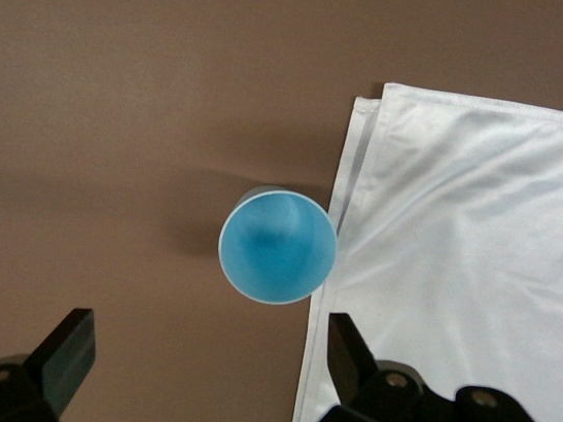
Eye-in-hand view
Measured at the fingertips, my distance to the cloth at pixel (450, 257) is 26.6 cm.
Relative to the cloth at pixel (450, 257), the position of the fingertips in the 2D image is lower.
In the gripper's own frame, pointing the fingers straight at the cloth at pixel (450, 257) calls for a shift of 19.5 cm to the right and 2.2 cm down.
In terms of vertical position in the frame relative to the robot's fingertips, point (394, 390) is further down.
